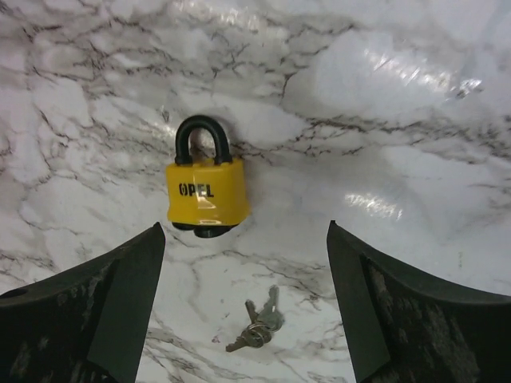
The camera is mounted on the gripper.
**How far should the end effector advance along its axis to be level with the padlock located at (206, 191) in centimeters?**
3.4

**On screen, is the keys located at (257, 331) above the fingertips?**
No

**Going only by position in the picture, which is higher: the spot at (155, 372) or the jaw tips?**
The jaw tips

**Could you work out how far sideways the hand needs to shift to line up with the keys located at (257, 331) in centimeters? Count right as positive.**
+0.6

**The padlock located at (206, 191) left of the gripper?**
Yes

